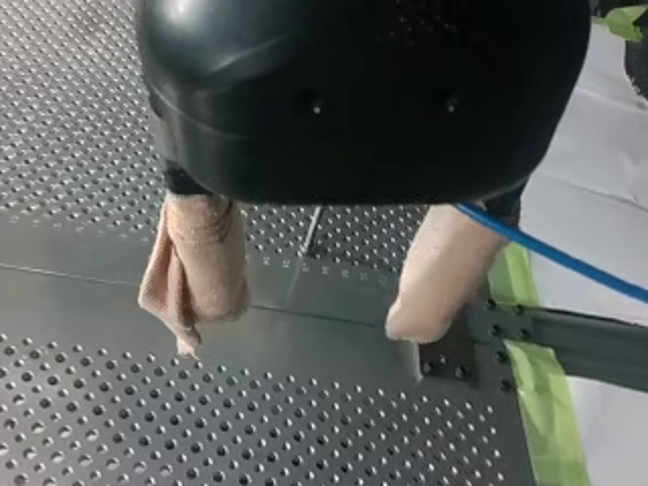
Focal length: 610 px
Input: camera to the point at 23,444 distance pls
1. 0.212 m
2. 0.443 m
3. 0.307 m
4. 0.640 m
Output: 2.
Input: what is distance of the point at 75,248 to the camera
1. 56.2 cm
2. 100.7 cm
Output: 1.
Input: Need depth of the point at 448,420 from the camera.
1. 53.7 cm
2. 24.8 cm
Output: 1.
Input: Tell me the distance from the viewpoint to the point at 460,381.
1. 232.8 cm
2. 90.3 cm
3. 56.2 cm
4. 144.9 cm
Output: 3.
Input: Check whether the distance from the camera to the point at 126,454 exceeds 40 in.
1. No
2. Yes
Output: 1.
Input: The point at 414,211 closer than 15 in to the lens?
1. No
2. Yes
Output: 1.
